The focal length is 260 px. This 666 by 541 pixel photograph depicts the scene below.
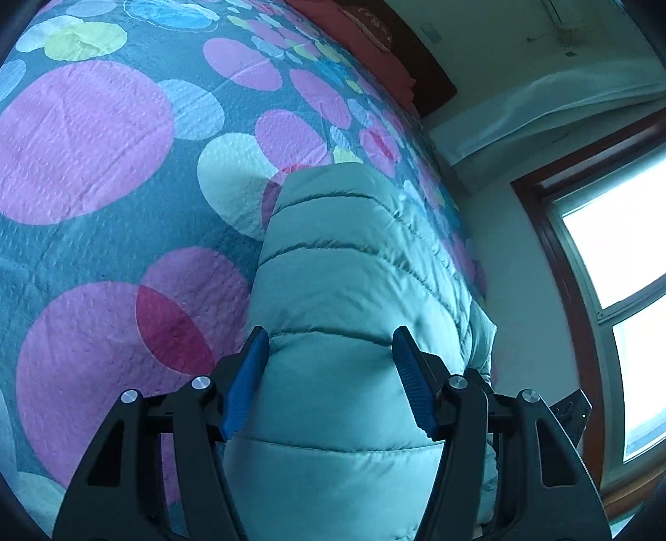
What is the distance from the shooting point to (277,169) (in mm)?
242

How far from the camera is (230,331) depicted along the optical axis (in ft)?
0.503

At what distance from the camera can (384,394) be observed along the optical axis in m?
0.109

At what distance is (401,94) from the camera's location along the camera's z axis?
111.2cm

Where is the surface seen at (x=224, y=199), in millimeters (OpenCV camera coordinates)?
(-84, -55, 183)

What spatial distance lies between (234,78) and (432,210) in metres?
0.529

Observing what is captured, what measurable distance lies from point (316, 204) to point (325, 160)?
183 millimetres

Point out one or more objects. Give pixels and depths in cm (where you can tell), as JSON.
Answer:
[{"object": "dotted blue quilt", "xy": [100, 164]}, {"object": "light teal quilted puffer jacket", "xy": [353, 257], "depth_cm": 13.7}, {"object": "window", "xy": [619, 257]}, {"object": "red pillow", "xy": [366, 42]}]

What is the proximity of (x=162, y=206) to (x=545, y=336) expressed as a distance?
861mm

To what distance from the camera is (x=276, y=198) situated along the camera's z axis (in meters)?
0.227

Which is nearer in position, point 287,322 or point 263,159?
point 287,322

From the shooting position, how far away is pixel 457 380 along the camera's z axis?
0.244ft

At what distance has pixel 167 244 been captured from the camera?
0.451ft

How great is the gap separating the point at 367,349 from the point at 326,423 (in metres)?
0.039

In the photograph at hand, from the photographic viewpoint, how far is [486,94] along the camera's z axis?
49.15 inches

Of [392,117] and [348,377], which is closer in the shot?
[348,377]

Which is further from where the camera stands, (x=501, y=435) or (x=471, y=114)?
(x=471, y=114)

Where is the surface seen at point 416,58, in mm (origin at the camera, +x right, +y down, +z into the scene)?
(543, -1368, 1196)
